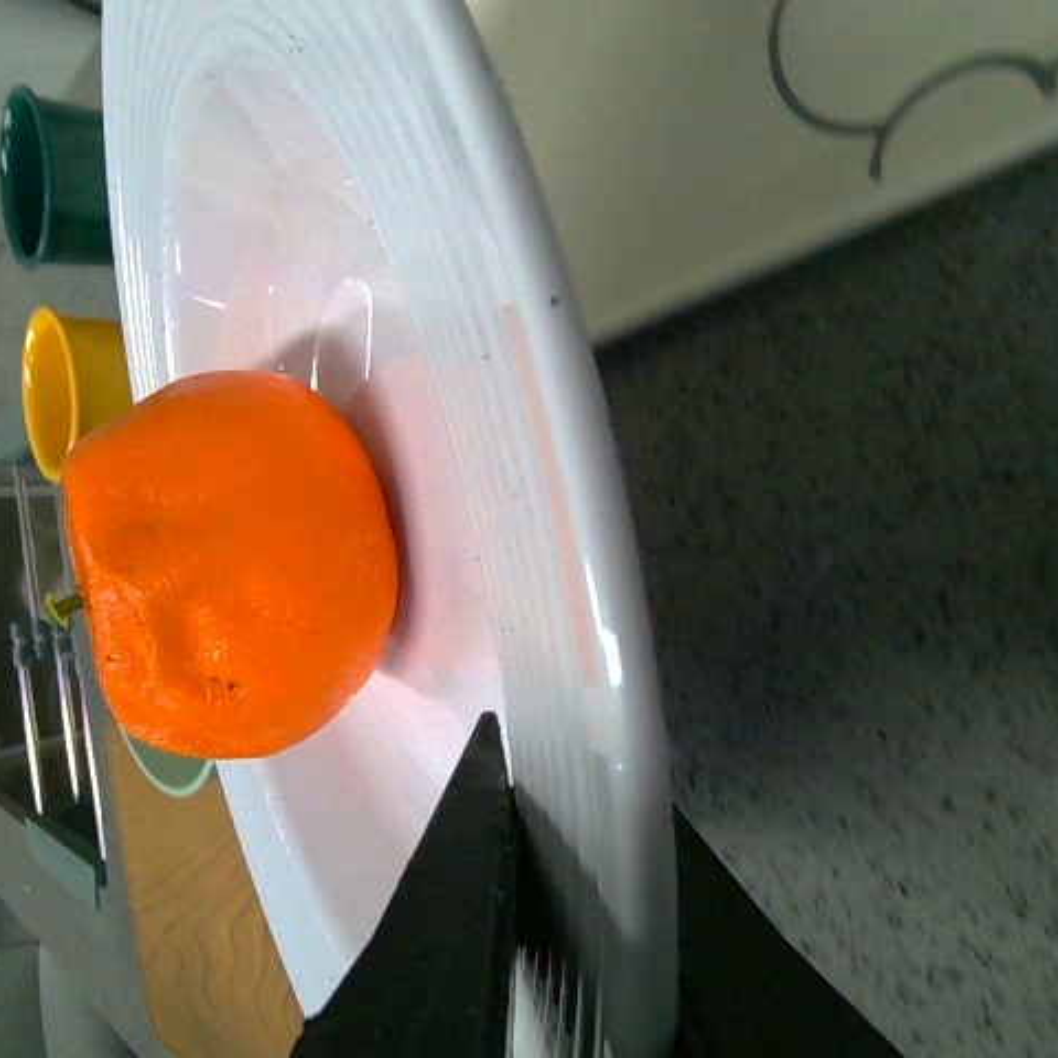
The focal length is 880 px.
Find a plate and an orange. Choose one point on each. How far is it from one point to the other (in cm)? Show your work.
Plate: at (329, 221), depth: about 15.4 cm
Orange: at (232, 545), depth: about 14.2 cm
Gap across the image: about 5.9 cm
Depth gap = 15.4 - 14.2 = 1.2 cm
Straight-line distance = sqrt(gap across the image^2 + depth gap^2) = sqrt(5.9^2 + 1.2^2) = 6.0 cm
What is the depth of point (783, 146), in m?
0.185
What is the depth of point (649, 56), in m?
0.207
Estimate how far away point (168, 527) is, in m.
0.141
